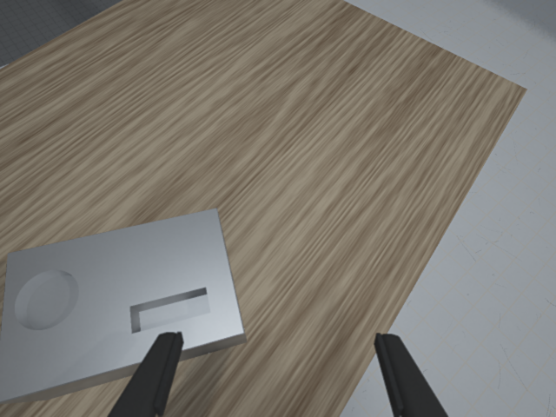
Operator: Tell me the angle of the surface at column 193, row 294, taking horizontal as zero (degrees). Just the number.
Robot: 87
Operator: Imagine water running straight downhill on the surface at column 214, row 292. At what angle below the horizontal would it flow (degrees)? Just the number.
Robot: 0
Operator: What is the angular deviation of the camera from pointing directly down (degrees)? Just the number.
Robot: 28
